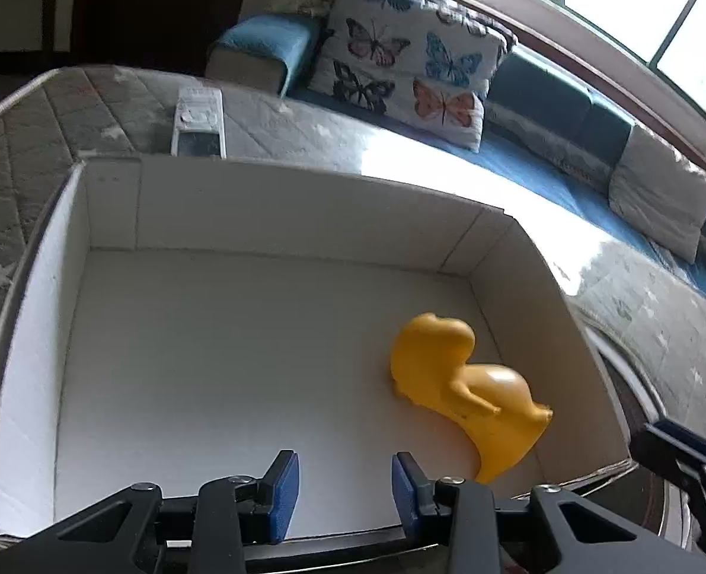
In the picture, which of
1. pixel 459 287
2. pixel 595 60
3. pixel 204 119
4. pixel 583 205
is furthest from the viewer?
pixel 595 60

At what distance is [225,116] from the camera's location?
414mm

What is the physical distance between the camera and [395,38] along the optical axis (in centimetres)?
131.6

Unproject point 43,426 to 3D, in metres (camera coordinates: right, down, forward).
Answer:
(-0.128, 0.052, 0.142)

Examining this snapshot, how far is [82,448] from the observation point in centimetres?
16.4

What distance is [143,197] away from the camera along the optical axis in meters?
0.220

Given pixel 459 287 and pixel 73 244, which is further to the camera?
pixel 459 287

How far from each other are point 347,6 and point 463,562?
1.587 m

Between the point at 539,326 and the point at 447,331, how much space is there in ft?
0.270

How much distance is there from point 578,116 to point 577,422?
1816mm

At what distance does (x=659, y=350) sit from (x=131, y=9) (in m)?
2.352

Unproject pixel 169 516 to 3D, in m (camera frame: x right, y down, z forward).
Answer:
(-0.041, 0.049, 0.081)

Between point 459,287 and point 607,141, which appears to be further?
point 607,141

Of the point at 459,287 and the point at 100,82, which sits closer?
the point at 459,287

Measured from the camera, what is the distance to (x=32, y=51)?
1.569m

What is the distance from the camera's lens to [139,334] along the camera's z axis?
0.697 feet

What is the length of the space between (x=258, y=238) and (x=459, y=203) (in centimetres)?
12.9

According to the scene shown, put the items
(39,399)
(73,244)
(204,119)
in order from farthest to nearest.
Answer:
(204,119), (73,244), (39,399)

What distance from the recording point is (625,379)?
1.148 ft

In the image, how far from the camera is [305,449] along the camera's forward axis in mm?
202

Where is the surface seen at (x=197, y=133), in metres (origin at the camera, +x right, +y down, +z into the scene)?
(-0.132, -0.136, 0.349)

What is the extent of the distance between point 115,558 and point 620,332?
0.464 metres

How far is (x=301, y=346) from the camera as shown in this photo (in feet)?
0.794
